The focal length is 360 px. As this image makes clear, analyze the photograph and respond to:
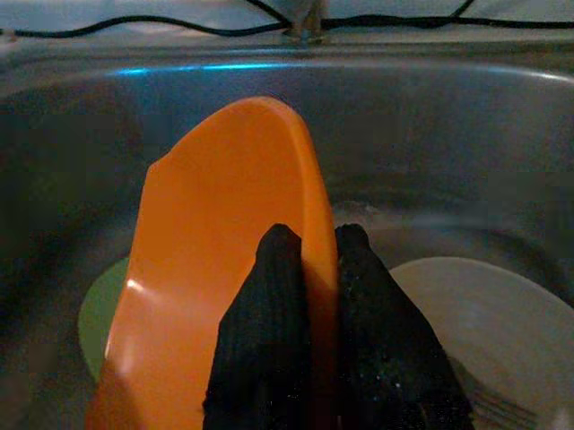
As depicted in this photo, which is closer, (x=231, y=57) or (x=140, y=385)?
(x=140, y=385)

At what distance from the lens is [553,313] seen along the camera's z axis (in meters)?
0.277

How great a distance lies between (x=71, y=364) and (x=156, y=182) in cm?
16.4

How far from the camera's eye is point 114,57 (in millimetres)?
312

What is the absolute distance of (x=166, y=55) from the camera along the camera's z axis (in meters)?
0.311

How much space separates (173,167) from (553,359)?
0.942 feet

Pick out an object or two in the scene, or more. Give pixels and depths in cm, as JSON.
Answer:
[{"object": "white plate", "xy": [489, 313], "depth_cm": 28.3}]

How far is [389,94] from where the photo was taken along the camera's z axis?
0.303m

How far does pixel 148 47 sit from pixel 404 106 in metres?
0.235

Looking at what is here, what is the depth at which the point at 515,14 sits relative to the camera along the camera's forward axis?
0.343m

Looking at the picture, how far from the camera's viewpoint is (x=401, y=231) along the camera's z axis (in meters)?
0.357

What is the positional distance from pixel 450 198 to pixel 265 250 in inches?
12.25

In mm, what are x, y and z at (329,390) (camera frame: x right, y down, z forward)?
(8, 32, 65)

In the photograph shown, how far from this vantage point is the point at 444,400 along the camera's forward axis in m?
0.053

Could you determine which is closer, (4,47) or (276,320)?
(276,320)

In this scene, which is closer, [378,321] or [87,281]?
[378,321]

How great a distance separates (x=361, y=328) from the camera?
62 mm

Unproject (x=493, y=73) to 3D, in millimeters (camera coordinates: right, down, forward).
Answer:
(166, -112, 285)
